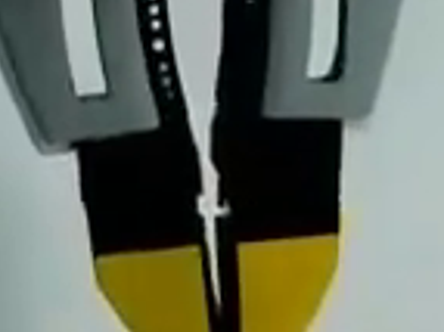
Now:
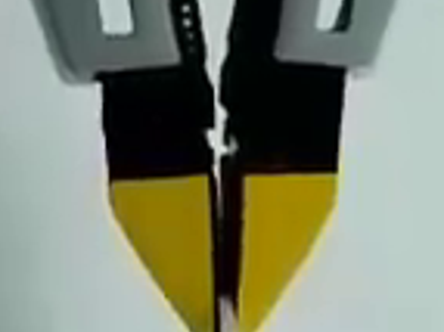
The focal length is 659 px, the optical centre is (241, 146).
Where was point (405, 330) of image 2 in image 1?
out of view
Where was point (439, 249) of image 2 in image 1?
[428, 279]
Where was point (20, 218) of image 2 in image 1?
[6, 258]
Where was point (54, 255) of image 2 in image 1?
[41, 295]
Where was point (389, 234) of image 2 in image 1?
[377, 265]
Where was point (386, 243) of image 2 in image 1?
[374, 275]
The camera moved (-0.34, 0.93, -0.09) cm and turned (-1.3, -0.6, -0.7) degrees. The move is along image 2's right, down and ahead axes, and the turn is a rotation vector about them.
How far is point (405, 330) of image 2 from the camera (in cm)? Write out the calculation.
Same point in image 1: out of view, so can't triangulate
Depth by eye ≈ 27.7 cm
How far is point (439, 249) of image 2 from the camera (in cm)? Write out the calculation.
Same point in image 1: (428, 279)
Lens distortion: too large to triangulate
Depth by eye ≈ 32.7 cm
